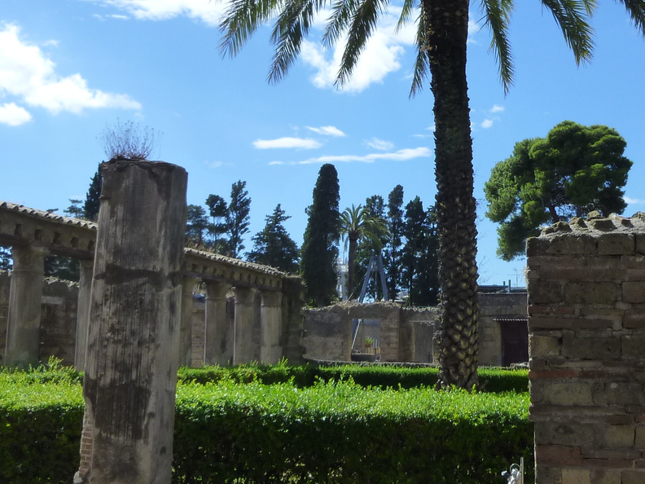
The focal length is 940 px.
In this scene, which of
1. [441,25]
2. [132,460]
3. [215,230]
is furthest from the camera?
[215,230]

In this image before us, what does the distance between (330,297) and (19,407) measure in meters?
30.2

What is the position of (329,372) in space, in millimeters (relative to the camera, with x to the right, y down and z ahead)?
(176, 2717, 20166)

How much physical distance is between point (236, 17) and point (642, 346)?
29.3 ft

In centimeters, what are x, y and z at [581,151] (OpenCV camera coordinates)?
(1059, -365, 3741)

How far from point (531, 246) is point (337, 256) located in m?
36.1

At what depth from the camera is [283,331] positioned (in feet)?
83.0

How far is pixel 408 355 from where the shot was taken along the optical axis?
30.6 meters

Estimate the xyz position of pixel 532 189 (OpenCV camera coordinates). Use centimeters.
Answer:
(880, -219, 3880)

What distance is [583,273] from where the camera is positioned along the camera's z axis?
14.3 feet

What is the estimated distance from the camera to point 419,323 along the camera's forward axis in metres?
30.3

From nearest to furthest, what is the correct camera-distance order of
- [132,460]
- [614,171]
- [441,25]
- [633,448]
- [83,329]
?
[633,448] < [132,460] < [441,25] < [83,329] < [614,171]

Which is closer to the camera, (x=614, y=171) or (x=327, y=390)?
(x=327, y=390)

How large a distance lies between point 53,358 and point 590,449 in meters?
12.5

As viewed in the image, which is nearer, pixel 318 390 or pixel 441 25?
pixel 318 390

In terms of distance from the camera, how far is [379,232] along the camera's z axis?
55897 mm

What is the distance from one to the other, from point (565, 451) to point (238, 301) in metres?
19.7

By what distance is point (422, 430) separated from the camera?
7848 millimetres

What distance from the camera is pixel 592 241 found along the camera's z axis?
436 cm

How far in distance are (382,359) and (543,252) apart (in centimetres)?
2594

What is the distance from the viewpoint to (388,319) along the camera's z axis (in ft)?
100

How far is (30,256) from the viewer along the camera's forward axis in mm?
15685
